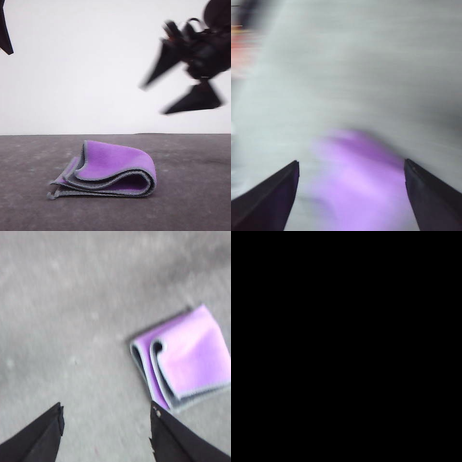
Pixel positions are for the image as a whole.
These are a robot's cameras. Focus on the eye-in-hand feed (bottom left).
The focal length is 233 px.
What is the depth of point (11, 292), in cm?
31.2
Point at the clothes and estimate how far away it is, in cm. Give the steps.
Pixel: (187, 356)
Endpoints: (166, 321), (202, 398)
Span in the image = sqrt((202 - 166)^2 + (398 - 321)^2) = 85 px
Physical span: about 12.2 cm
Distance from the camera = focal length * physical span / span in the image = 233 * 12.2 / 85 = 33.4 cm
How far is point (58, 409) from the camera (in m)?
0.115
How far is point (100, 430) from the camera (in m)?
0.305
